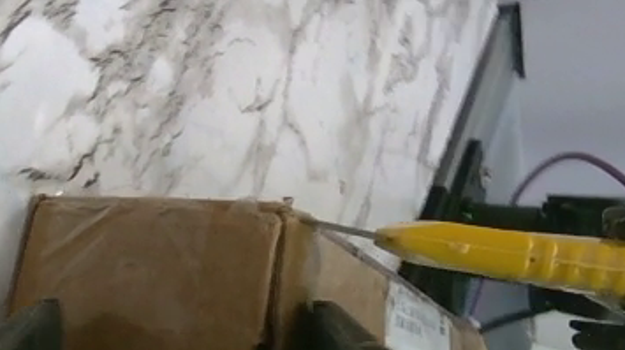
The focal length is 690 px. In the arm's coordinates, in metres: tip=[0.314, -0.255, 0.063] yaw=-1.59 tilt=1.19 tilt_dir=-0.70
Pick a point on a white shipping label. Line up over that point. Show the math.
White shipping label: at (416, 319)
Going straight down, the gripper lands at: (182, 316)
Error right in the picture: about 0.094 m
Error up in the picture: about -0.014 m
Picture right, in the arm's axes = (cos(yaw), sin(yaw)) = (cos(-1.59), sin(-1.59)) = (-0.019, -1.000)
Picture up, in the arm's axes = (-sin(yaw), cos(yaw)) = (1.000, -0.019)
Move = error right * picture right + error up * picture up = 0.094 * (-0.019, -1.000) + (-0.014) * (1.000, -0.019) = (-0.016, -0.094) m
Target = tip + move = (0.314, -0.255) + (-0.016, -0.094) = (0.298, -0.349) m
Distance to move = sqrt((-0.016)^2 + (-0.094)^2) = 0.095 m
Lined up before moving (within 0.02 m)? 0.095 >= 0.02, so no
